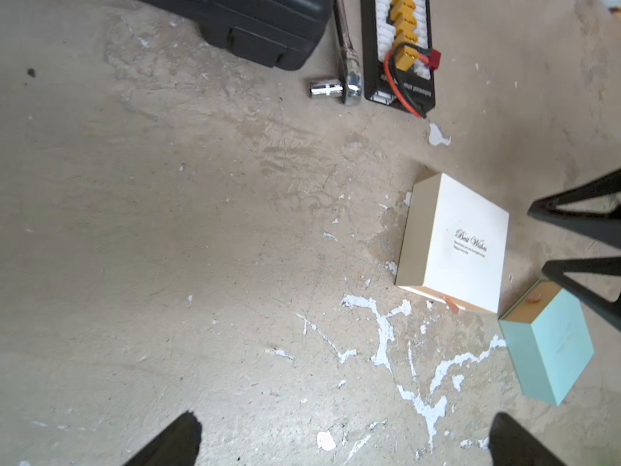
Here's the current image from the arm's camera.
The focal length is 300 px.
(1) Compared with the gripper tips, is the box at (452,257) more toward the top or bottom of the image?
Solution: top
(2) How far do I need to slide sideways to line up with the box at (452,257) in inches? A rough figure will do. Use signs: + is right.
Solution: 3
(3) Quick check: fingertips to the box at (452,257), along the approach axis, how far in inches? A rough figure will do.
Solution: 6
